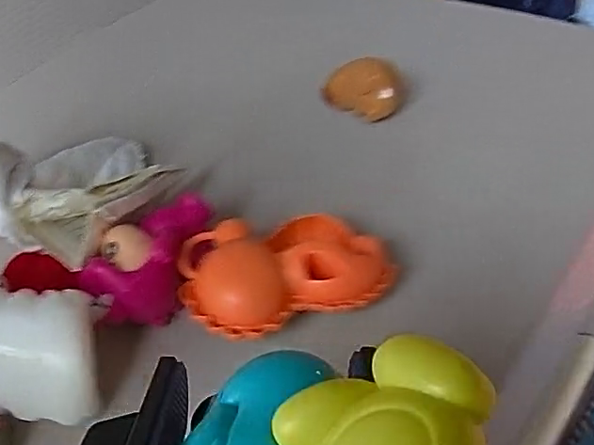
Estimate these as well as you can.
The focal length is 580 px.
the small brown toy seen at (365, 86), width Roughly 4.4 cm
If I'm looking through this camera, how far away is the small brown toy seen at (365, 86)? Roughly 30.8 cm
